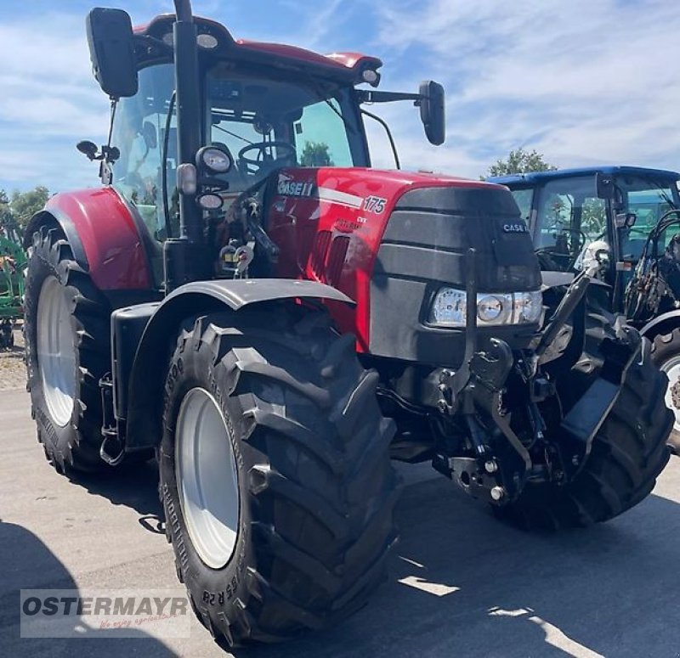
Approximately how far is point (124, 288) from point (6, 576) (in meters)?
1.62

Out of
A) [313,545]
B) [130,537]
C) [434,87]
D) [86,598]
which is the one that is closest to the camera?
[313,545]

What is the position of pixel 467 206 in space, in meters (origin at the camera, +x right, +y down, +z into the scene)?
(0.51, -0.49, 2.93)

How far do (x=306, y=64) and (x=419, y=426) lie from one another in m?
2.13

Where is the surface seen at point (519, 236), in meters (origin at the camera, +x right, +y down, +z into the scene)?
(0.75, -0.39, 3.06)

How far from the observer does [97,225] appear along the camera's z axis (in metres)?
4.26

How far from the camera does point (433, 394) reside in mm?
2918

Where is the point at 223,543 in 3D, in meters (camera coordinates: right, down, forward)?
(-0.48, 0.87, 2.97)

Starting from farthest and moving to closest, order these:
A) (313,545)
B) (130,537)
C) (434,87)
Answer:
1. (434,87)
2. (130,537)
3. (313,545)

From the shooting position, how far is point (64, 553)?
11.7 ft

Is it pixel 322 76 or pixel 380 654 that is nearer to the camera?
pixel 380 654

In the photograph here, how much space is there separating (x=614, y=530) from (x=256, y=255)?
2.42 metres

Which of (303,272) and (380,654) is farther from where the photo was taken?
(303,272)

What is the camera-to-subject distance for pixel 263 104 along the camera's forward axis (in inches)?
158

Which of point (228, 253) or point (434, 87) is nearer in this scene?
point (228, 253)

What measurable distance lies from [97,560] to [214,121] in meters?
2.29

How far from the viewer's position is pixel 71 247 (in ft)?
14.0

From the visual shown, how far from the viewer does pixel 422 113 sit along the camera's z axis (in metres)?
4.54

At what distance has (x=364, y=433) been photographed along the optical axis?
250 cm

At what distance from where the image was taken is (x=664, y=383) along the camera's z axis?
3658 millimetres

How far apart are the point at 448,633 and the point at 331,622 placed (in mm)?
597

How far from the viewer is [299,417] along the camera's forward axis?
2432 millimetres

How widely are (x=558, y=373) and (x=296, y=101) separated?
2.08m
